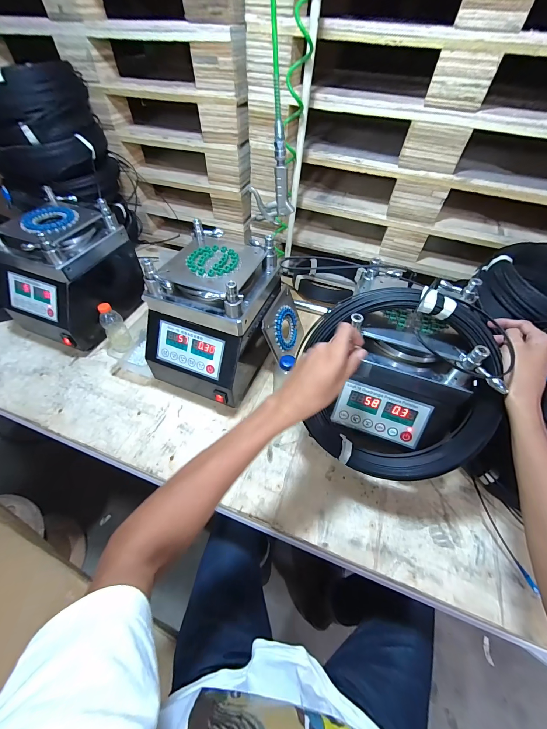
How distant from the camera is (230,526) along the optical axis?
670 millimetres

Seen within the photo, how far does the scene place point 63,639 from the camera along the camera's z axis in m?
0.213

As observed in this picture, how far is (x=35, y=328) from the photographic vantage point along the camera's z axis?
79.2 centimetres

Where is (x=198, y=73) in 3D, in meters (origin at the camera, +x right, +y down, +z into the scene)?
(-0.209, -0.805, 0.779)

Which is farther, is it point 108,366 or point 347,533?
point 108,366

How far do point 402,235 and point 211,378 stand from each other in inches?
28.75

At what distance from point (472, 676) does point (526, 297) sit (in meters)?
1.275

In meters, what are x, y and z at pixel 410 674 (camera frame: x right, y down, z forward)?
(0.239, 0.539, 0.489)

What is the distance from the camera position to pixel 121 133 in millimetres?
977

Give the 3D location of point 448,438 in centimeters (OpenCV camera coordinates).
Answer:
(29.0, 12.2, 46.8)

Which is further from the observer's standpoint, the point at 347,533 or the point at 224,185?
the point at 224,185

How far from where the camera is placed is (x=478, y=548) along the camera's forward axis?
1.646ft

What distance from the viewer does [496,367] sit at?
1.299 feet

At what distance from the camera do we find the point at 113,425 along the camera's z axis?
0.646 m

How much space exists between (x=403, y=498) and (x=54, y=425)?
77.4cm

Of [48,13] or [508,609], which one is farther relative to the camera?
[48,13]

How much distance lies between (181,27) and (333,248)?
0.690m

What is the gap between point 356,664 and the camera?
47.1 cm

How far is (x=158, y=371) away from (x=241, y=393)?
208mm

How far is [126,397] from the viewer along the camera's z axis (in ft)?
2.283

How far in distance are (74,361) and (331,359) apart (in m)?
0.732

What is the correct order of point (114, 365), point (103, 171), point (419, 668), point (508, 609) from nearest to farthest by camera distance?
1. point (508, 609)
2. point (419, 668)
3. point (114, 365)
4. point (103, 171)

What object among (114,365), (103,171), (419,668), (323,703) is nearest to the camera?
(323,703)
